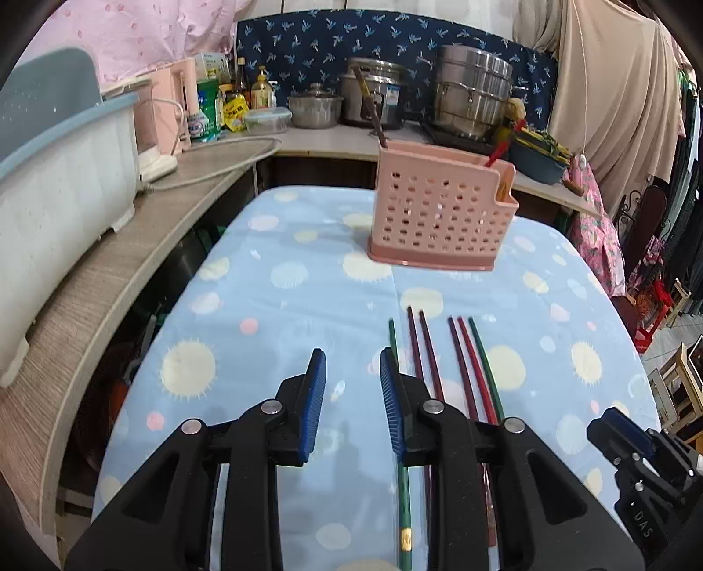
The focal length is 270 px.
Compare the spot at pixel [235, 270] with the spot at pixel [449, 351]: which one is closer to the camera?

spot at pixel [449, 351]

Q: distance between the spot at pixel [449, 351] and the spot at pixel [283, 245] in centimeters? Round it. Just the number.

25

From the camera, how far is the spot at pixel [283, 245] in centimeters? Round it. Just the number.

36

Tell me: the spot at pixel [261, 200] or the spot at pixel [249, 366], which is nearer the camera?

spot at pixel [249, 366]

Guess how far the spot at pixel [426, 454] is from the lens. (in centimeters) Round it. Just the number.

6

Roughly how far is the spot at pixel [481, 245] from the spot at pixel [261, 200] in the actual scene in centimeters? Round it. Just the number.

38

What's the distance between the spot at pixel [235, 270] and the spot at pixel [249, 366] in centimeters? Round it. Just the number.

14

